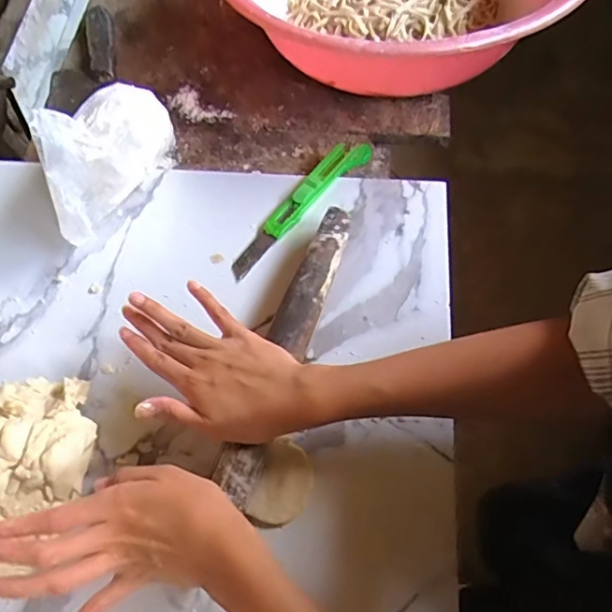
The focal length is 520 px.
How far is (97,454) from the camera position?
422mm

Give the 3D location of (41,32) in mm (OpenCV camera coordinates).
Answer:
(-899, -930, 1771)

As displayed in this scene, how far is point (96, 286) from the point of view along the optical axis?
0.488m

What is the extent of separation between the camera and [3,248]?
508 mm

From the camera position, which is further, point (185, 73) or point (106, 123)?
point (185, 73)

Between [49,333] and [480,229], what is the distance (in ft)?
5.406

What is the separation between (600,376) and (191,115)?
49.4 centimetres

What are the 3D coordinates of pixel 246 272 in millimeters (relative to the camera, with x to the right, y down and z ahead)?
(-55, -31, 485)

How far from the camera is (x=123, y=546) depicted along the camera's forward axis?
1.098ft

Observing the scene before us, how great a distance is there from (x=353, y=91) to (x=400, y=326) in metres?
0.279

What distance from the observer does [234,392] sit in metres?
0.371

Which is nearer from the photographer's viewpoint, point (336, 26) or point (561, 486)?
point (561, 486)

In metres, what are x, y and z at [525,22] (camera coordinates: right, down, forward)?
(0.194, -0.251, 0.461)

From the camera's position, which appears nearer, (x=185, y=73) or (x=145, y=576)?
(x=145, y=576)

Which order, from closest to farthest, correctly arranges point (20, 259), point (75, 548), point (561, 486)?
point (75, 548)
point (20, 259)
point (561, 486)

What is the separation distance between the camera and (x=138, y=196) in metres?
0.534

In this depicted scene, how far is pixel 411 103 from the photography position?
0.586 meters

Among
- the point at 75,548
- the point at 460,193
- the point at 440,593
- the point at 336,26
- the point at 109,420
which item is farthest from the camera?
the point at 460,193

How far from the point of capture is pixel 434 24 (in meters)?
0.610

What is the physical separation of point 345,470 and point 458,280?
1709mm

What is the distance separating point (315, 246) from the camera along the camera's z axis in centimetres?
45.8

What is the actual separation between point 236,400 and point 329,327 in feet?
0.415

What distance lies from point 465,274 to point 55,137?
177.2cm
